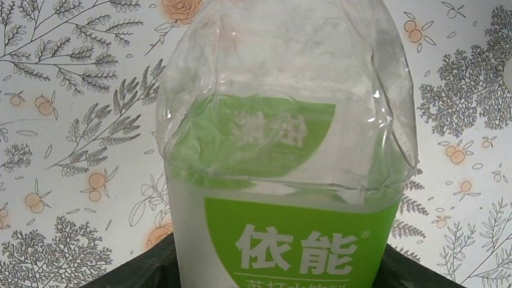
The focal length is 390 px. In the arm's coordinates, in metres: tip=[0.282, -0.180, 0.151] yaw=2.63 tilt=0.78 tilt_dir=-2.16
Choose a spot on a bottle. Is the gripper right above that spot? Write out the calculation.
Bottle: at (286, 133)
Spot straight below the gripper: (275, 229)
Offset right in the picture ≈ -0.001 m
Offset up in the picture ≈ 0.034 m
Picture right, in the arm's axes = (cos(yaw), sin(yaw)) = (cos(2.63), sin(2.63)) = (-0.872, 0.490)
Picture up, in the arm's axes = (-sin(yaw), cos(yaw)) = (-0.490, -0.872)
Move = offset right × picture right + offset up × picture up = -0.001 × (-0.872, 0.490) + 0.034 × (-0.490, -0.872) = (-0.016, -0.030) m
Goal = tip + move = (0.282, -0.180) + (-0.016, -0.030) = (0.266, -0.210) m
Distance to move = √((-0.016)² + (-0.030)²) = 0.034 m
Lined up (within 0.02 m)? 0.034 ≥ 0.02, so no
